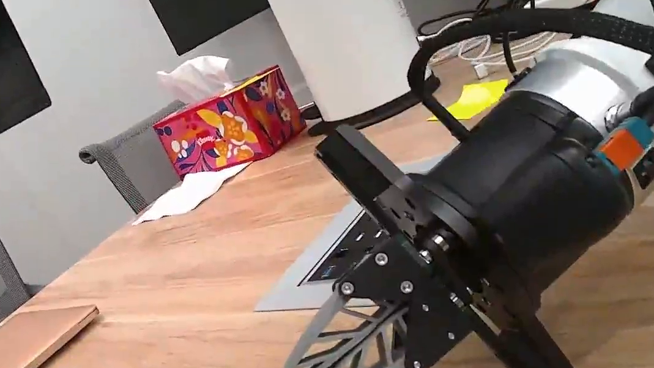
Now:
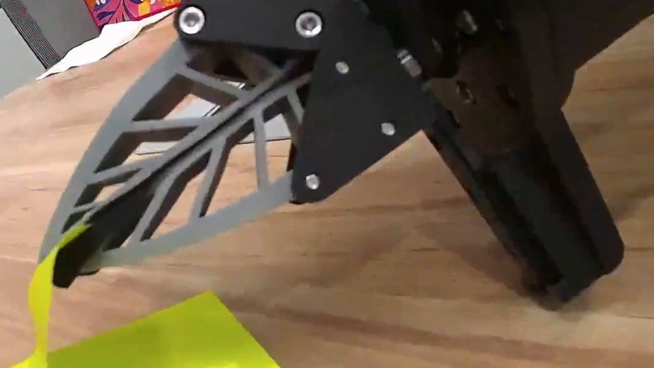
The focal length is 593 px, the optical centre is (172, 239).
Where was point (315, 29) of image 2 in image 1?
[410, 289]
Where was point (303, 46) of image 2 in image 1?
[404, 297]
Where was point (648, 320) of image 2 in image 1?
out of view
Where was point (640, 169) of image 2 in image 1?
[589, 337]
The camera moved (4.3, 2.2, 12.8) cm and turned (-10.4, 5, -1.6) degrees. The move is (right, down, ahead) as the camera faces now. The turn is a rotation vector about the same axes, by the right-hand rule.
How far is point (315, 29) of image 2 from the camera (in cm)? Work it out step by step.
In image 1: (410, 289)
Lens distortion: small
Without the rotation = (410, 289) rotated by (10.4, -5, 1.6) degrees = (352, 187)
Disparity in y = 187 - 29 = 158 px
Pixels from centre = 187 - 239 = -52 px
Depth = (focal length * move down - pixels from centre * move ahead) / disparity = (593 * 2.2 - (-52) * 12.8) / 158 = (1304.6 - (-665.6)) / 158 = 1970.2 / 158 = 12.5 cm
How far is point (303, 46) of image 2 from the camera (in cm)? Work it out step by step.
In image 1: (404, 297)
Lens distortion: small
Without the rotation = (404, 297) rotated by (10.4, -5, 1.6) degrees = (345, 194)
Disparity in y = 194 - 46 = 148 px
Pixels from centre = 194 - 239 = -45 px
Depth = (focal length * move down - pixels from centre * move ahead) / disparity = (593 * 2.2 - (-45) * 12.8) / 148 = (1304.6 - (-576)) / 148 = 1880.6 / 148 = 12.7 cm
